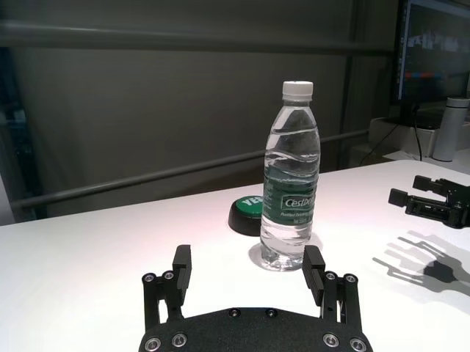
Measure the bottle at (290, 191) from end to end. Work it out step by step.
Real span: about 24.0 cm
Edges: (286, 269), (296, 81)
Span in the image = sqrt((296 - 286)^2 + (269 - 81)^2) = 188 px
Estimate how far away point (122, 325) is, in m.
0.315
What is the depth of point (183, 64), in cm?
92.0
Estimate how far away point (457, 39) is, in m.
0.945
